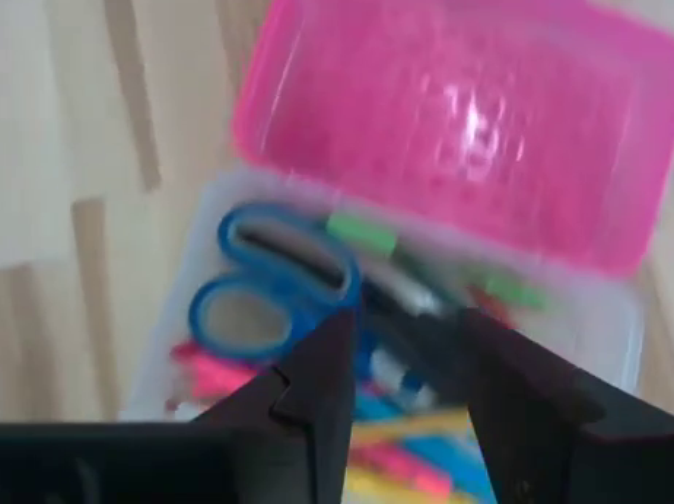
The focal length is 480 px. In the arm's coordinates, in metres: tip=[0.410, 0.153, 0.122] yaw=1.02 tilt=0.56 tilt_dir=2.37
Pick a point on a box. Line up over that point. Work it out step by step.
Box: pixel (595, 350)
Spot straight below the gripper: (347, 331)
Gap right in the image ≈ 0.140 m
Gap up in the image ≈ -0.009 m
Image right, in the arm's axes = (cos(yaw), sin(yaw)) = (cos(1.02), sin(1.02)) = (0.523, 0.852)
Image up, in the arm's axes = (-sin(yaw), cos(yaw)) = (-0.852, 0.523)
Move = gap right * image right + gap up * image up = 0.140 * (0.523, 0.852) + (-0.009) * (-0.852, 0.523) = (0.081, 0.115) m
Goal = tip + move = (0.410, 0.153) + (0.081, 0.115) = (0.491, 0.268) m
Distance to move = sqrt(0.081^2 + 0.115^2) = 0.141 m
Lined up before moving (within 0.02 m)? 0.141 >= 0.02, so no
